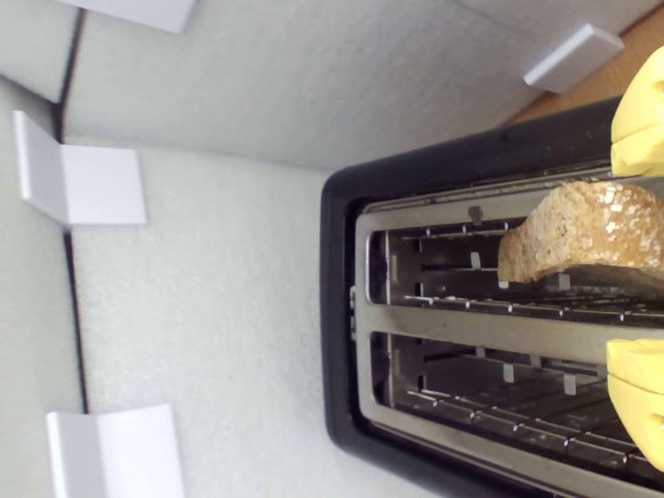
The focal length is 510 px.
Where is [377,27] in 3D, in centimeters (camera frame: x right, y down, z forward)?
(3.8, -18.4, 43.2)

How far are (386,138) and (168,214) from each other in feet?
0.826

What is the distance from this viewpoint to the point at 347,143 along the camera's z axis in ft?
1.869

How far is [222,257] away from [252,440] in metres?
0.169

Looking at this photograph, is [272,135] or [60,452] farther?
[272,135]

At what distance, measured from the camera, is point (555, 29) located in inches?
18.69

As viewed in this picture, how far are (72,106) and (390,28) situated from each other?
10.72 inches

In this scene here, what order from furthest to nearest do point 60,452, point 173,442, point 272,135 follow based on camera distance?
point 272,135 > point 173,442 > point 60,452

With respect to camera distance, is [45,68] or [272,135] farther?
[272,135]

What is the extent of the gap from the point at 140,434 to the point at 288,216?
25.4 cm

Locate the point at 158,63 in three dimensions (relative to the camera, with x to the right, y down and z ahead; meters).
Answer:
(-0.141, -0.149, 0.422)

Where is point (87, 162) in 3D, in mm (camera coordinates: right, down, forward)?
(-205, -72, 437)

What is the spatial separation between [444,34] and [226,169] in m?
0.242

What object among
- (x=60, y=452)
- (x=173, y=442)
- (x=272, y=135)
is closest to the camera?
(x=60, y=452)

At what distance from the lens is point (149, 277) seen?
44.8cm

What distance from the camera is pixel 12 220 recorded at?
343 millimetres

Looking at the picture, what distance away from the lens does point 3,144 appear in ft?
1.188

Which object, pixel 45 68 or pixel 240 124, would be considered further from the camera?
pixel 240 124

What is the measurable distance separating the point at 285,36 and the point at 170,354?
0.280m

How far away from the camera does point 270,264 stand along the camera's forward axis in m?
0.512

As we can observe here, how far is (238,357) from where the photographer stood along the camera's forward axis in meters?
0.464

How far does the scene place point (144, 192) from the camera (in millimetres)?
469

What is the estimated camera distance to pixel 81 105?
1.433 feet
